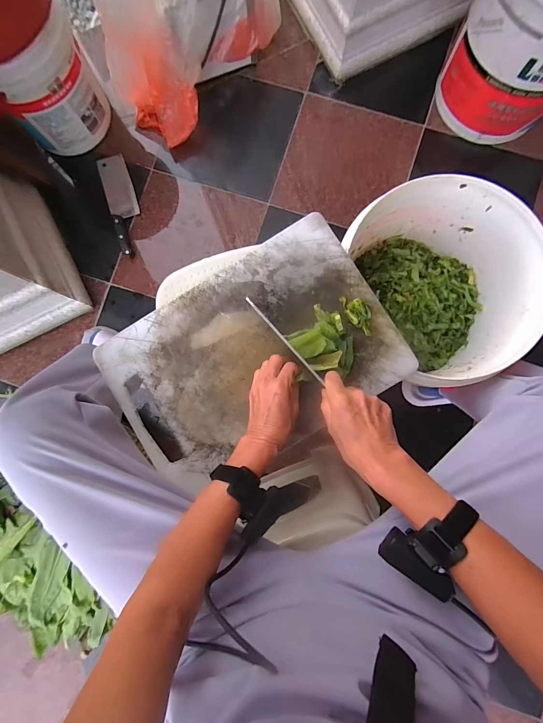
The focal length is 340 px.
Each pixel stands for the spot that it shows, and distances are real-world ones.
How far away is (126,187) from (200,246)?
9.44 inches

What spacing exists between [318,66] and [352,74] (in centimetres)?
9.4

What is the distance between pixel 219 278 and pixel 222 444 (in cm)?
24.3

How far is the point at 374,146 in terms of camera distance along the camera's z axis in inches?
33.02

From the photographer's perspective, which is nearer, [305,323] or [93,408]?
[93,408]

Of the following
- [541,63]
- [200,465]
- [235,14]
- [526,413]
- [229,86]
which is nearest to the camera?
[526,413]

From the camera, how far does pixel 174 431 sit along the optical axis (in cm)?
49.1

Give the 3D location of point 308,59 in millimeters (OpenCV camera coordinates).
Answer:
(94, -767, 858)

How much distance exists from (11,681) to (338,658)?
88.8 cm

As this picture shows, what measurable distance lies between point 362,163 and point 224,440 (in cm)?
75.6

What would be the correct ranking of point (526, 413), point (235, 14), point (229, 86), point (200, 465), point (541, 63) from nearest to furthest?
point (526, 413)
point (200, 465)
point (541, 63)
point (235, 14)
point (229, 86)

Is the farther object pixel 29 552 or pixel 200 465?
pixel 29 552

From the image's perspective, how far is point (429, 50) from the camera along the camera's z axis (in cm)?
87.2

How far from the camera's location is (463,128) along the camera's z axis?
0.804 metres

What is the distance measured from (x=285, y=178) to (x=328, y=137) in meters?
0.149

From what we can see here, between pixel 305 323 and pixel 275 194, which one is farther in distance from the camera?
pixel 275 194

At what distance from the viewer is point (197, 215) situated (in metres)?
0.832

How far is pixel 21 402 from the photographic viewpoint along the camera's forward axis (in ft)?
1.270

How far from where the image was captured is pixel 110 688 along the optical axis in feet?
0.743

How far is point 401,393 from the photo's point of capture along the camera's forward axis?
0.792m

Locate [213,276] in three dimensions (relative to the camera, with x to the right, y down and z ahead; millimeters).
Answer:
(-86, -127, 504)

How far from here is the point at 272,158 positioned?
1.027 metres

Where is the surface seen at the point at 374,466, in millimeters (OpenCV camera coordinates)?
(106, 108, 346)
